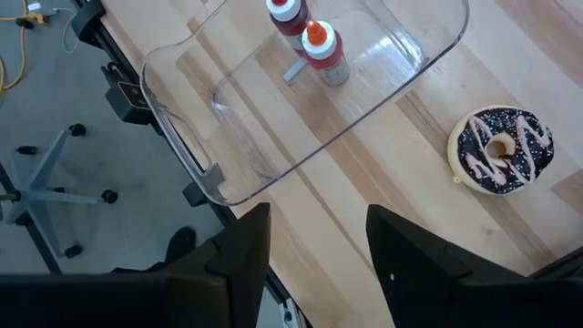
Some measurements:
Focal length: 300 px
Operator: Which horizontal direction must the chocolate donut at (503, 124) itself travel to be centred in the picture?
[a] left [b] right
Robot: a
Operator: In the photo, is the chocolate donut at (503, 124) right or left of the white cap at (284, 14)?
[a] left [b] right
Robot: b
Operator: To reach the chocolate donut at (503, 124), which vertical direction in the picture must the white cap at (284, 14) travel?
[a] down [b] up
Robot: a
